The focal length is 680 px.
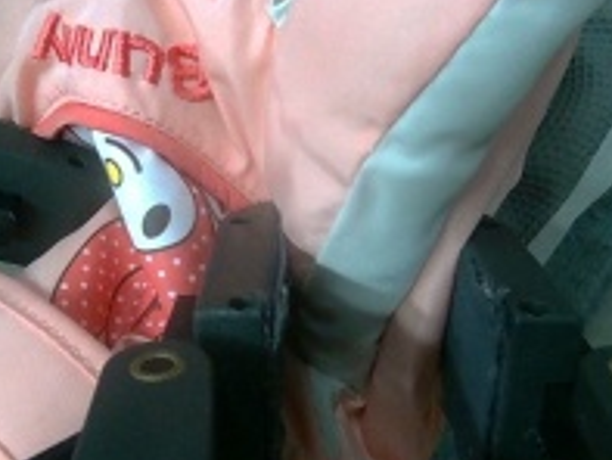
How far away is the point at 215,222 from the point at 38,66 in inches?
1.51

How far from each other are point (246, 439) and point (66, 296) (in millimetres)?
48

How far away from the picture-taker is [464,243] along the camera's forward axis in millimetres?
88

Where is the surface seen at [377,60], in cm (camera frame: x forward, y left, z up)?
(7.6, -0.8, 1.9)

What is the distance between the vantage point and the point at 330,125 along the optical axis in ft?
0.263

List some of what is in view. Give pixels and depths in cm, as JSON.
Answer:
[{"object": "glove", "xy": [318, 32], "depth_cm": 8.2}]

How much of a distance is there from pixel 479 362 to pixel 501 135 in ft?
0.094

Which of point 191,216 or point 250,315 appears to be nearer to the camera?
point 250,315

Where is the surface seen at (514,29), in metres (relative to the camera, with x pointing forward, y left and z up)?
(0.075, -0.023, 0.022)

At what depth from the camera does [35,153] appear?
0.110 m

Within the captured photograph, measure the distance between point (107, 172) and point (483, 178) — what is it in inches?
2.37

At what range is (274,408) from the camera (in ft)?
0.245

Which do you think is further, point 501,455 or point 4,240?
point 4,240

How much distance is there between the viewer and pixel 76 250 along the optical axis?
0.109 metres

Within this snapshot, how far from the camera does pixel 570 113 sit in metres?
0.124

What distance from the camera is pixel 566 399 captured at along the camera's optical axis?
0.074 m

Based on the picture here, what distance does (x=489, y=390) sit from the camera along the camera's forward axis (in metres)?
0.076
